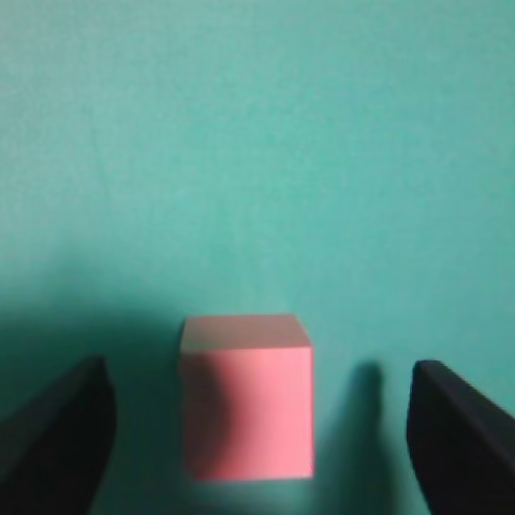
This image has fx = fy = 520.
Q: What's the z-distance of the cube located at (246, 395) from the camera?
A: Close to 11.9 centimetres.
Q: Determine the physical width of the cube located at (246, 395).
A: I'd put it at 2.9 centimetres.
